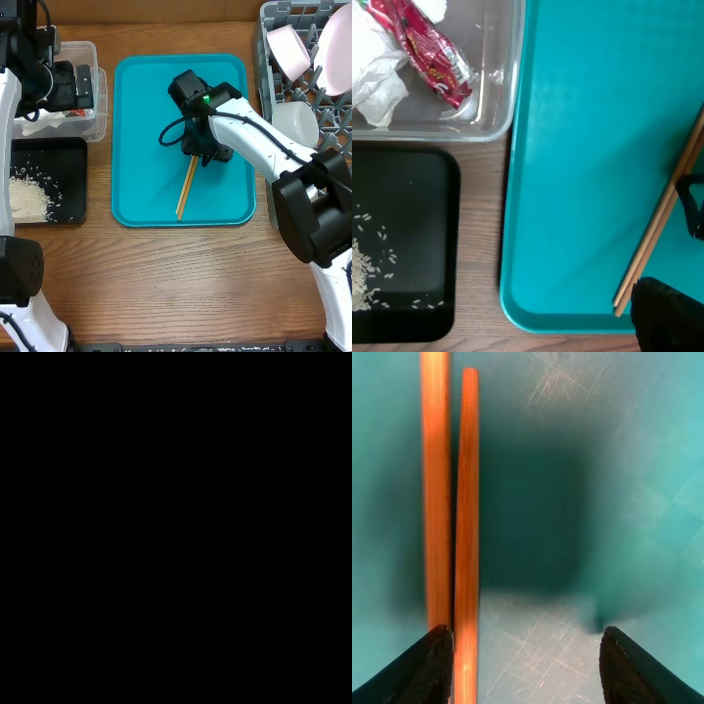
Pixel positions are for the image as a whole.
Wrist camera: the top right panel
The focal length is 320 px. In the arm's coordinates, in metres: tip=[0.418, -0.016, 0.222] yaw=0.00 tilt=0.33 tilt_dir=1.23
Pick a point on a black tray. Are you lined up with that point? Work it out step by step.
Black tray: at (416, 195)
Spot straight below the gripper: (454, 178)
Gap right in the image ≈ -0.037 m
Gap up in the image ≈ -0.017 m
Image right, in the arm's axes = (cos(yaw), sin(yaw)) = (cos(0.00), sin(0.00)) = (1.000, 0.000)
Image up, in the arm's axes = (-sin(yaw), cos(yaw)) = (0.000, 1.000)
Move = gap right * image right + gap up * image up = -0.037 * (1.000, 0.000) + (-0.017) * (0.000, 1.000) = (-0.037, -0.017) m
Goal = tip + move = (0.418, -0.016) + (-0.037, -0.017) = (0.381, -0.033) m
Length of the move = sqrt((-0.037)^2 + (-0.017)^2) = 0.041 m
Lined up (within 0.02 m)? 0.041 >= 0.02, so no
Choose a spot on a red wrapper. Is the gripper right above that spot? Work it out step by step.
Red wrapper: at (425, 51)
Spot straight below the gripper: (454, 178)
Gap right in the image ≈ -0.026 m
Gap up in the image ≈ 0.112 m
Image right, in the arm's axes = (cos(yaw), sin(yaw)) = (cos(0.00), sin(0.00)) = (1.000, 0.000)
Image up, in the arm's axes = (-sin(yaw), cos(yaw)) = (0.000, 1.000)
Move = gap right * image right + gap up * image up = -0.026 * (1.000, 0.000) + 0.112 * (0.000, 1.000) = (-0.026, 0.112) m
Goal = tip + move = (0.418, -0.016) + (-0.026, 0.112) = (0.392, 0.096) m
Length of the move = sqrt((-0.026)^2 + 0.112^2) = 0.115 m
Lined up (within 0.02 m)? 0.115 >= 0.02, so no
